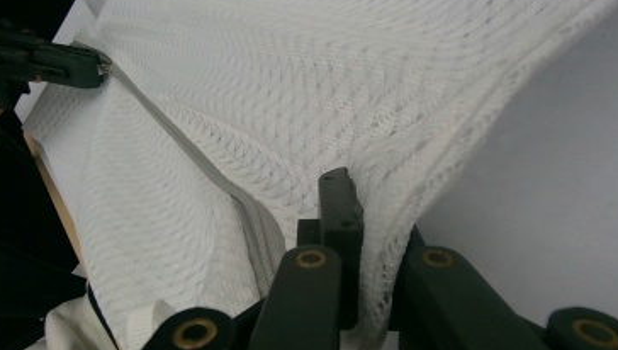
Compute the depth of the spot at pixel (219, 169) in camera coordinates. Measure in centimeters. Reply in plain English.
The depth of the spot at pixel (219, 169) is 17.9 centimeters.

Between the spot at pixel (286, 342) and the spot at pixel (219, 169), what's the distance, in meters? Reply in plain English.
distance from the spot at pixel (286, 342) to the spot at pixel (219, 169) is roughly 0.137 meters

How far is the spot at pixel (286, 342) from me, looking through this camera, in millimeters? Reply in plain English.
Along the camera's viewing axis, the spot at pixel (286, 342) is 51 millimeters out.

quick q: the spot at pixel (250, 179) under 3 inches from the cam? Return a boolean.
false

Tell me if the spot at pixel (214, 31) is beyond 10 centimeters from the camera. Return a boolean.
true

